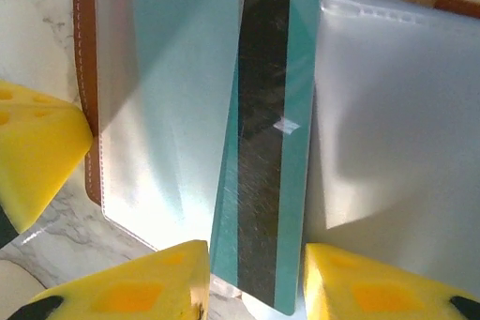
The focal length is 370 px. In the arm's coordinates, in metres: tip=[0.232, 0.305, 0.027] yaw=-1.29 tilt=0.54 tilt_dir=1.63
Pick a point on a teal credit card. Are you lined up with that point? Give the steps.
Teal credit card: at (264, 125)
Going straight down, the gripper lands at: (266, 249)
Error right in the image ≈ 0.000 m
Error up in the image ≈ 0.034 m
Image right, in the arm's axes = (cos(yaw), sin(yaw)) = (cos(-1.29), sin(-1.29)) = (0.277, -0.961)
Image up, in the arm's axes = (-sin(yaw), cos(yaw)) = (0.961, 0.277)
Move = error right * image right + error up * image up = 0.000 * (0.277, -0.961) + 0.034 * (0.961, 0.277) = (0.033, 0.009) m
New position = tip + move = (0.232, 0.305) + (0.033, 0.009) = (0.265, 0.314) m
Length of the move = sqrt(0.033^2 + 0.009^2) = 0.034 m
Lined up (within 0.02 m)? 0.034 >= 0.02, so no
